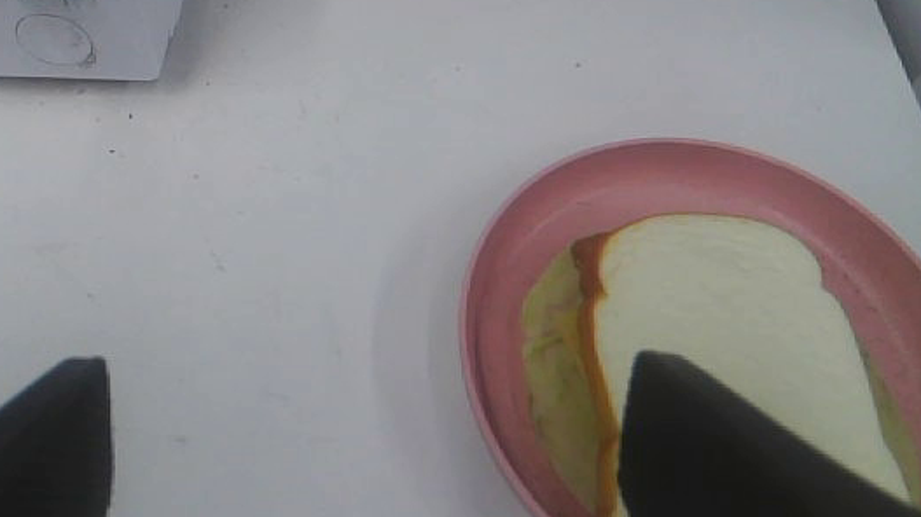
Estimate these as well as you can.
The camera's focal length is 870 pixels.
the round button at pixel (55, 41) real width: 1.4 in
